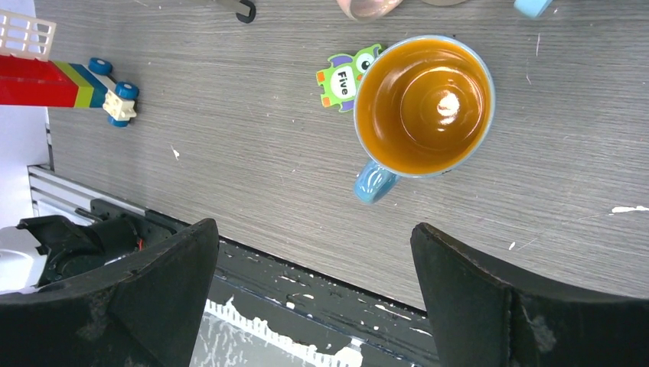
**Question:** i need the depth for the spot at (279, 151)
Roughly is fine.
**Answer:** roughly 39 cm

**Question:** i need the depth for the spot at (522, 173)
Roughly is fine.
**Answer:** roughly 28 cm

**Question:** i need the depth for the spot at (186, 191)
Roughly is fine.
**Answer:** roughly 47 cm

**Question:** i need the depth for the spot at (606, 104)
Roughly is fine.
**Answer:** roughly 25 cm

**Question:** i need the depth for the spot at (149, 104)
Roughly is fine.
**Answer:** roughly 47 cm

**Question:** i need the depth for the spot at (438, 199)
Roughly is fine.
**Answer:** roughly 32 cm

